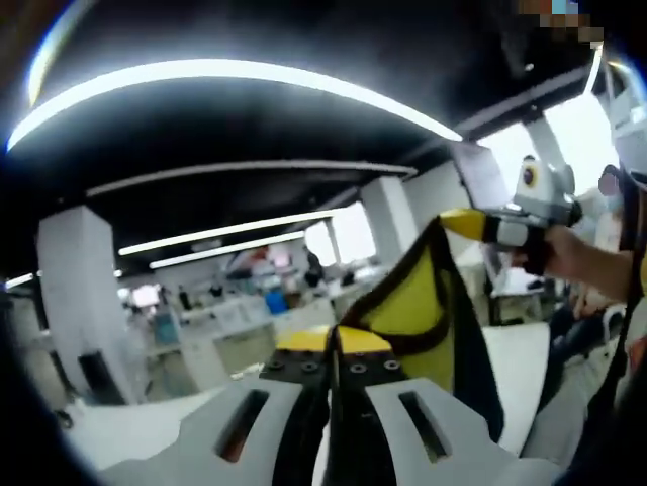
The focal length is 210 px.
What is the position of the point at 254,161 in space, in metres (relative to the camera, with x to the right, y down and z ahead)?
(-1.024, -1.001, 2.613)

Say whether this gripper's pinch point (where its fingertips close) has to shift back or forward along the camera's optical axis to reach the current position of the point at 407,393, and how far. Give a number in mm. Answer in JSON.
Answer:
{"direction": "back", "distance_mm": 73}

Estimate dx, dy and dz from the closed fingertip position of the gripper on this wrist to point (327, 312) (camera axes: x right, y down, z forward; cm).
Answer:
(-5.2, 92.2, 254.0)

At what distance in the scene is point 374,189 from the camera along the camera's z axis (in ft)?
15.682

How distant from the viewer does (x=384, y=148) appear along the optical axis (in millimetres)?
3808

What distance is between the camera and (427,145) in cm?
369.6

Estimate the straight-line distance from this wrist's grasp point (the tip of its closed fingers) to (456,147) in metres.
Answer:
0.946

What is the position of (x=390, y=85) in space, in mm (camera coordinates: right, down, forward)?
(759, -1929, 2178)

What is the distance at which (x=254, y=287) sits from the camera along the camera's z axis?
5.239 m

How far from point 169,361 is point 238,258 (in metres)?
3.308

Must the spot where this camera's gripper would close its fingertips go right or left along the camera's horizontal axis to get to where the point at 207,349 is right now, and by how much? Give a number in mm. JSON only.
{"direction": "left", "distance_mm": 1323}

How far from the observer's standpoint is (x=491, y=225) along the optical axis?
0.570 feet

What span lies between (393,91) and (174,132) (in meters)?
2.753

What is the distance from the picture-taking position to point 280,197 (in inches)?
175.15

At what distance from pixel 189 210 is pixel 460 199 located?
222.95 inches

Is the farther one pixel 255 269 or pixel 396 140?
pixel 255 269

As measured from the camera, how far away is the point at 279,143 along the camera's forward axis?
2.773 meters

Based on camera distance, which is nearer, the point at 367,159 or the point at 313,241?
the point at 367,159

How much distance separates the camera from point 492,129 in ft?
10.312

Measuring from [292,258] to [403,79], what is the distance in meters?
4.806

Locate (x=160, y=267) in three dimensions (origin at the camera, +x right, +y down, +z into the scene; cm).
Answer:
(-489.3, 88.3, 467.2)

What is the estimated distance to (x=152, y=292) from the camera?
3339 mm

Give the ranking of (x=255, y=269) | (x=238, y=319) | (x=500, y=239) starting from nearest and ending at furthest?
(x=500, y=239) → (x=238, y=319) → (x=255, y=269)

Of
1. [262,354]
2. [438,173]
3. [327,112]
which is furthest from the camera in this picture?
[438,173]

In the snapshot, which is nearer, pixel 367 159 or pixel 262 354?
pixel 262 354

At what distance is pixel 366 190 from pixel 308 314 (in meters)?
3.369

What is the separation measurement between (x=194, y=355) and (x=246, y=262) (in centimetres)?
383.8
